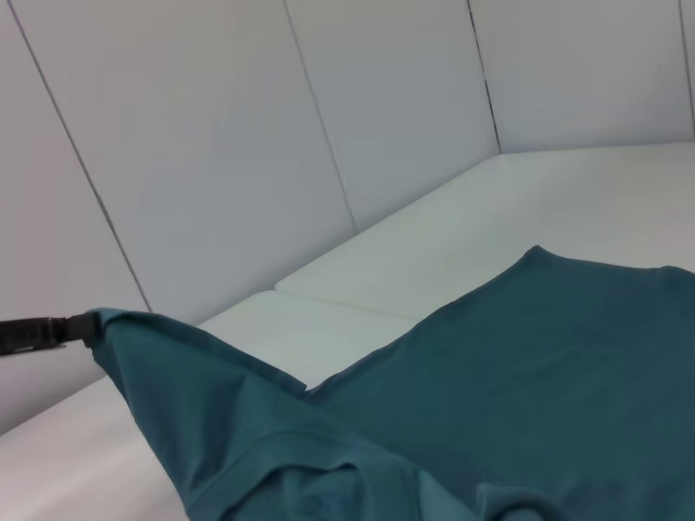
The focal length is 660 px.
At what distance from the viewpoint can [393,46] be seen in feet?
3.880

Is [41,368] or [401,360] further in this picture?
[41,368]

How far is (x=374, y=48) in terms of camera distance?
1.158m

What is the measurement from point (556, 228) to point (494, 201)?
208 mm

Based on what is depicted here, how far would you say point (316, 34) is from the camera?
108.4cm

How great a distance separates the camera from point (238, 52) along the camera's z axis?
1005mm

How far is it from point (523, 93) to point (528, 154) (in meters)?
0.117

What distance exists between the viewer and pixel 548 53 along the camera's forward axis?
1179mm

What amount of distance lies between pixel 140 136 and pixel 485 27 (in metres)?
0.691

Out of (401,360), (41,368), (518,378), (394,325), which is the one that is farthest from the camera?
(41,368)

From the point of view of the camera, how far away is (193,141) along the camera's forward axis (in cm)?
98.4

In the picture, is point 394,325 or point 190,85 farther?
point 190,85

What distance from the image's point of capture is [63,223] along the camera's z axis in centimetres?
89.3

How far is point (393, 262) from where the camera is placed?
98.3 cm

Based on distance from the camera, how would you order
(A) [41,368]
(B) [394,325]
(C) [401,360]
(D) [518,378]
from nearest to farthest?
(D) [518,378] → (C) [401,360] → (B) [394,325] → (A) [41,368]

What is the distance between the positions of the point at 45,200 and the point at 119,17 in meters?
0.266

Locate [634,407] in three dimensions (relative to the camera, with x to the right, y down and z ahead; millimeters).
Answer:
(216, 111, 511)

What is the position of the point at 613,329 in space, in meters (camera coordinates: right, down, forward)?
(0.244, 0.062, 0.623)

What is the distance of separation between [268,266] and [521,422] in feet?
2.068

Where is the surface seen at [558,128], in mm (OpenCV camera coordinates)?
(383, -252, 1238)

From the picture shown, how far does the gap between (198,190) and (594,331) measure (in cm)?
61.7

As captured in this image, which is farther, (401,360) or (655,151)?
(655,151)

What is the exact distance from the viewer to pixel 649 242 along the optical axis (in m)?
0.772
